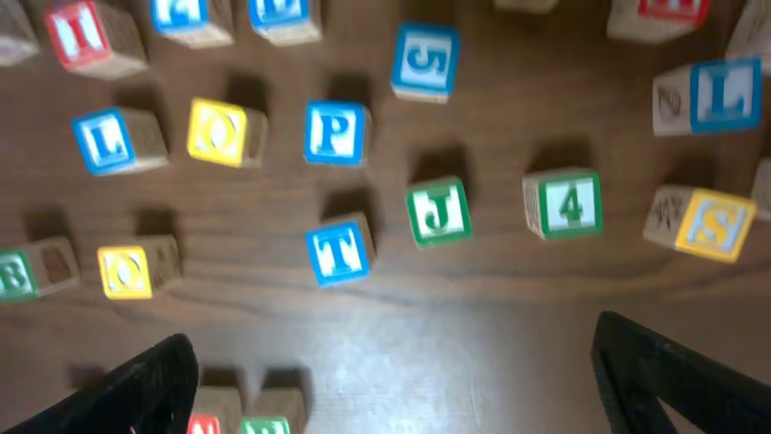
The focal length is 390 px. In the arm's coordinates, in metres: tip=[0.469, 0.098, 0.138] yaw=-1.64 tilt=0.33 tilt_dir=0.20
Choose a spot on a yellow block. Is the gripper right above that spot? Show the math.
Yellow block: at (721, 212)
Going straight down, the gripper lands at: (404, 247)
Error right in the image ~ 0.155 m
Error up in the image ~ 0.027 m
Image right, in the arm's axes = (cos(yaw), sin(yaw)) = (cos(-1.64), sin(-1.64)) = (-0.069, -0.998)
Image up, in the arm's axes = (-sin(yaw), cos(yaw)) = (0.998, -0.069)
Move = error right * image right + error up * image up = 0.155 * (-0.069, -0.998) + 0.027 * (0.998, -0.069) = (0.016, -0.157) m
Goal = tip + move = (0.469, 0.098) + (0.016, -0.157) = (0.485, -0.059) m
Distance to move = sqrt(0.016**2 + (-0.157)**2) = 0.158 m
Lined up (within 0.02 m)? 0.158 >= 0.02, so no
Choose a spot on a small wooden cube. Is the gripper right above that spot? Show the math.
Small wooden cube: at (39, 265)
Going straight down, the gripper lands at: (404, 247)
Error right in the image ~ -0.222 m
Error up in the image ~ -0.011 m
Image right, in the arm's axes = (cos(yaw), sin(yaw)) = (cos(-1.64), sin(-1.64)) = (-0.069, -0.998)
Image up, in the arm's axes = (-sin(yaw), cos(yaw)) = (0.998, -0.069)
Move = error right * image right + error up * image up = -0.222 * (-0.069, -0.998) + (-0.011) * (0.998, -0.069) = (0.004, 0.222) m
Goal = tip + move = (0.469, 0.098) + (0.004, 0.222) = (0.473, 0.320) m
Distance to move = sqrt(0.004**2 + 0.222**2) = 0.222 m
Lined up (within 0.02 m)? 0.222 >= 0.02, so no
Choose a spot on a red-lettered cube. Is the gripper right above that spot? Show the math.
Red-lettered cube: at (94, 35)
Going straight down, the gripper lands at: (404, 247)
Error right in the image ~ -0.163 m
Error up in the image ~ 0.117 m
Image right, in the arm's axes = (cos(yaw), sin(yaw)) = (cos(-1.64), sin(-1.64)) = (-0.069, -0.998)
Image up, in the arm's axes = (-sin(yaw), cos(yaw)) = (0.998, -0.069)
Move = error right * image right + error up * image up = -0.163 * (-0.069, -0.998) + 0.117 * (0.998, -0.069) = (0.128, 0.155) m
Goal = tip + move = (0.469, 0.098) + (0.128, 0.155) = (0.597, 0.253) m
Distance to move = sqrt(0.128**2 + 0.155**2) = 0.201 m
Lined up (within 0.02 m)? 0.201 >= 0.02, so no
